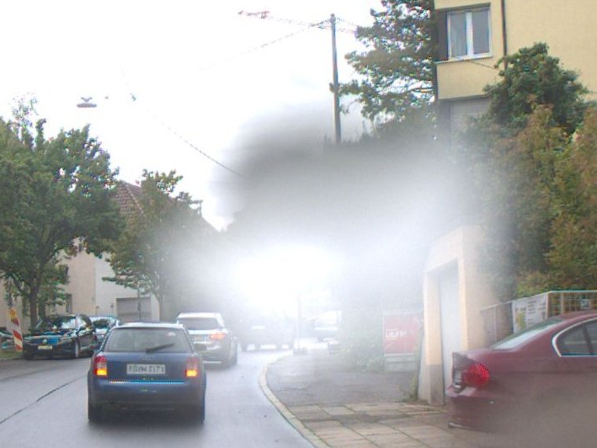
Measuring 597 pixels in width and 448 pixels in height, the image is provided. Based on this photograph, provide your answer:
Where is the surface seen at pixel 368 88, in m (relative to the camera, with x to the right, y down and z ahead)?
(3.09, -5.77, 62.21)

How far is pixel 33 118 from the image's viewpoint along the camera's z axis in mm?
56165

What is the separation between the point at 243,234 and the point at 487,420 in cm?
6468

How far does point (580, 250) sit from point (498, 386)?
158 inches

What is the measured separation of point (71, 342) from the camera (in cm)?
4514

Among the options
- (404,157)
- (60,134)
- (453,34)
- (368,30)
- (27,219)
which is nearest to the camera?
(404,157)

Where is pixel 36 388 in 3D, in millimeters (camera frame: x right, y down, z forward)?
(-5163, 3084, 26375)

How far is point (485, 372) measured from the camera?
45.2ft

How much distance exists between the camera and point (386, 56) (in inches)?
2355

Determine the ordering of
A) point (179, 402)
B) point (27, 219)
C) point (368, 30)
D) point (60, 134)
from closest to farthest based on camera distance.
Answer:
1. point (179, 402)
2. point (27, 219)
3. point (60, 134)
4. point (368, 30)

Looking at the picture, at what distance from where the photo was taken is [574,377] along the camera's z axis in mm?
13664

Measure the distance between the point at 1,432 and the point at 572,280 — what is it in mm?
7597

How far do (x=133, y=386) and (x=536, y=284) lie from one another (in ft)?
18.5

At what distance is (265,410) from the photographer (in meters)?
21.7

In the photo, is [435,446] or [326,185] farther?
[326,185]

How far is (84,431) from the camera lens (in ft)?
57.5

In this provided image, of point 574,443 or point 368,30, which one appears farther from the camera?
point 368,30

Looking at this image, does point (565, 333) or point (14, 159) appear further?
point (14, 159)

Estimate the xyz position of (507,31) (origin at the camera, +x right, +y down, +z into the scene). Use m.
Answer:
(7.03, -6.18, 47.34)

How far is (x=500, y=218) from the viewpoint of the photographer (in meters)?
18.2

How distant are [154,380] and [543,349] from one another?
263 inches

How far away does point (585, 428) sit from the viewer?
44.8 feet

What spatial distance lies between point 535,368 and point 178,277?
178ft
